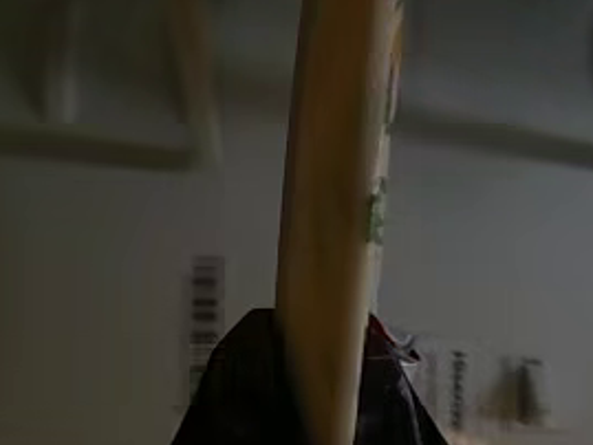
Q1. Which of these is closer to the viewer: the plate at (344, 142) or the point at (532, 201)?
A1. the plate at (344, 142)

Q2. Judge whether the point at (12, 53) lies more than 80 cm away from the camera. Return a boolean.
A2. false

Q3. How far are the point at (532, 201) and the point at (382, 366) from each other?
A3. about 29.3 cm

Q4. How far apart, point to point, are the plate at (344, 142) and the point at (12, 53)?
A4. about 30.5 cm

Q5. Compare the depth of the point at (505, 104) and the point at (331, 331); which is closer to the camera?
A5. the point at (331, 331)

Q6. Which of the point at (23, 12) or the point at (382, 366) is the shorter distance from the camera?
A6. the point at (382, 366)

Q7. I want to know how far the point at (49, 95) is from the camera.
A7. about 34.5 cm

